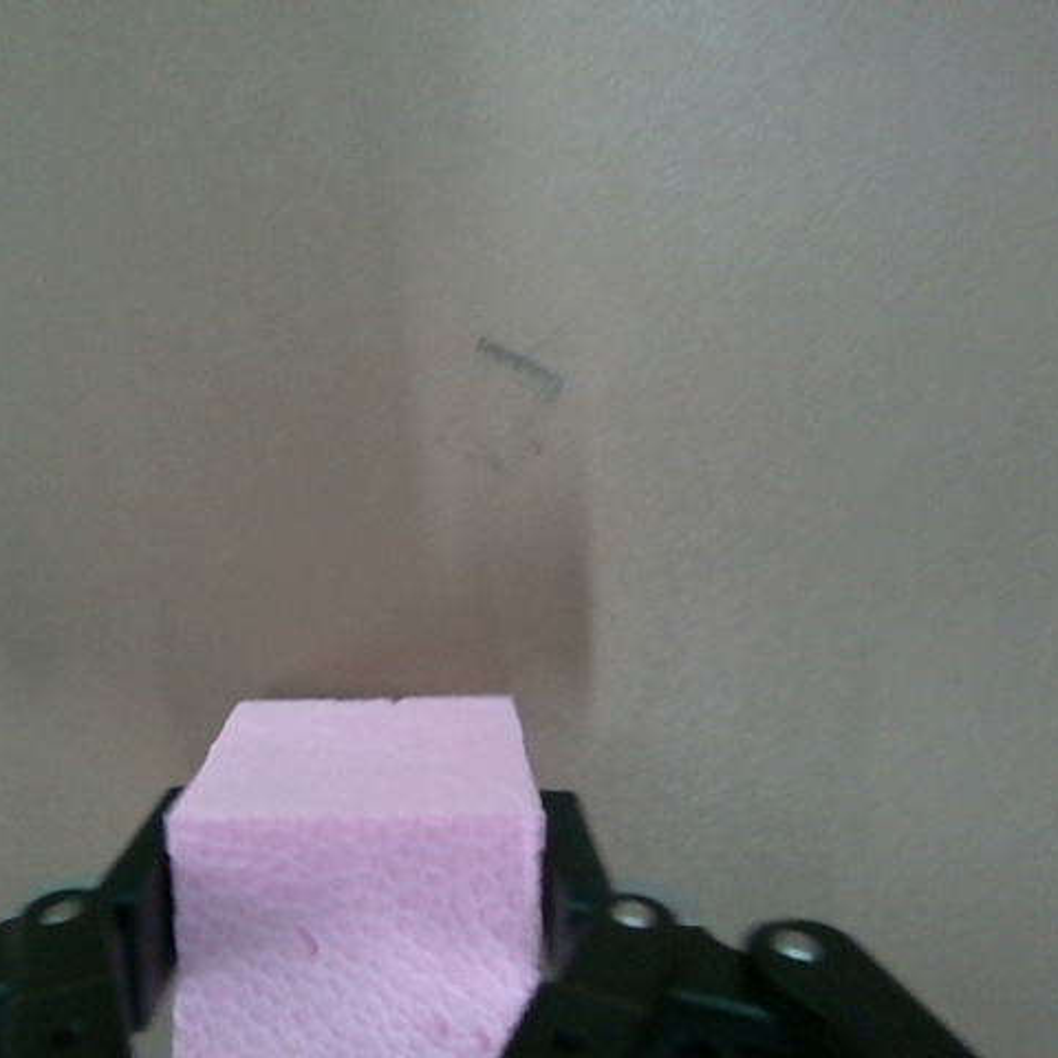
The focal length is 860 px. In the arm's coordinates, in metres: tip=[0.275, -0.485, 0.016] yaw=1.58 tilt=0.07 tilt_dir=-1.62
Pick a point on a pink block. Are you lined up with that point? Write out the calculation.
Pink block: pixel (355, 847)
Where the gripper would land: (369, 861)
Offset right in the picture ≈ 0.003 m
Offset up in the picture ≈ 0.020 m
Picture right, in the arm's axes = (cos(yaw), sin(yaw)) = (cos(1.58), sin(1.58)) = (-0.009, 1.000)
Picture up, in the arm's axes = (-sin(yaw), cos(yaw)) = (-1.000, -0.009)
Move = offset right × picture right + offset up × picture up = 0.003 × (-0.009, 1.000) + 0.020 × (-1.000, -0.009) = (-0.020, 0.003) m
New position = tip + move = (0.275, -0.485) + (-0.020, 0.003) = (0.255, -0.482) m
Length of the move = √((-0.020)² + 0.003²) = 0.02022 m
Lined up (within 0.02 m)? 0.02022 ≥ 0.02, so no
